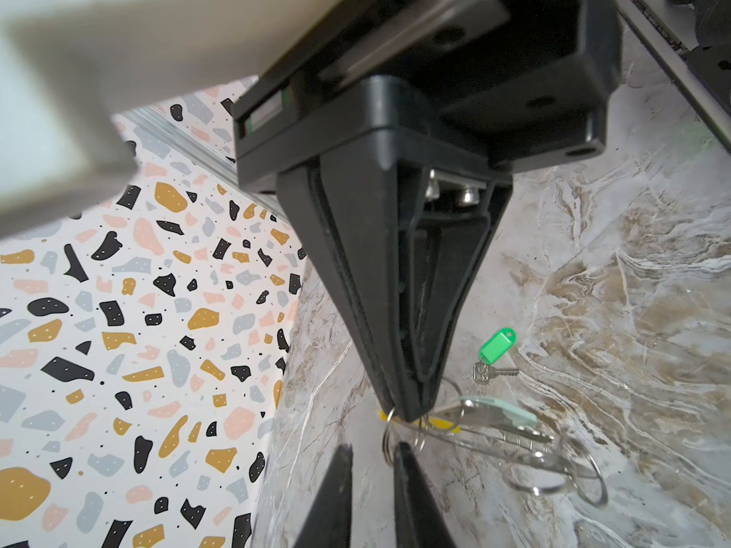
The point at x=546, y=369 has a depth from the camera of 30.6 centimeters.
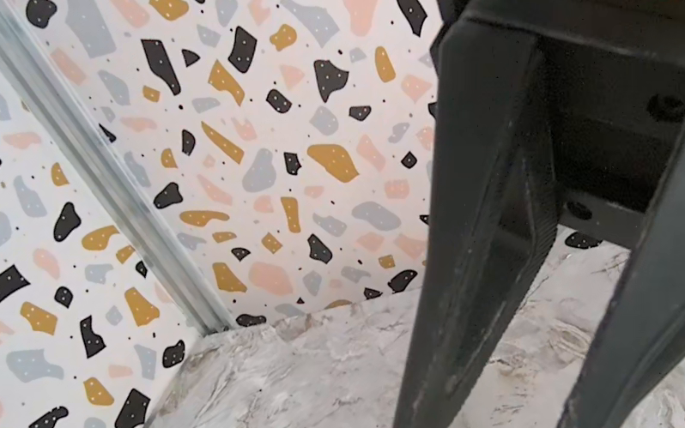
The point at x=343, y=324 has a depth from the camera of 70.5 centimeters.
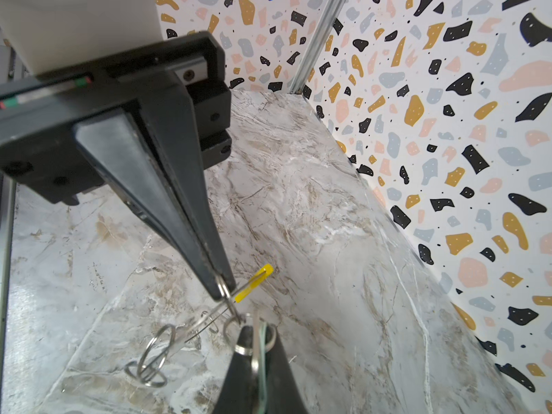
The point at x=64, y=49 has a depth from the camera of 7.9 centimeters.
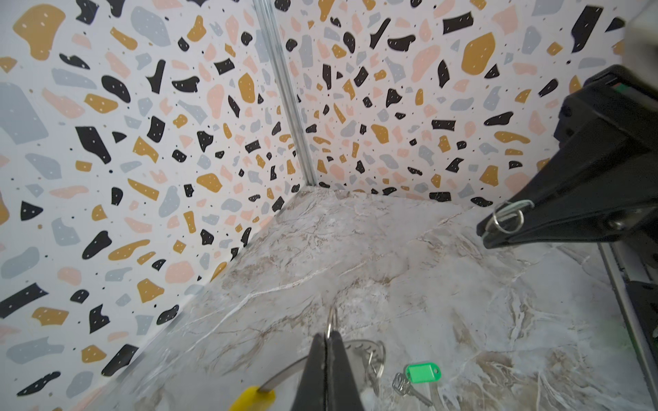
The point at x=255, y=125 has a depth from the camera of 64.8 centimeters.
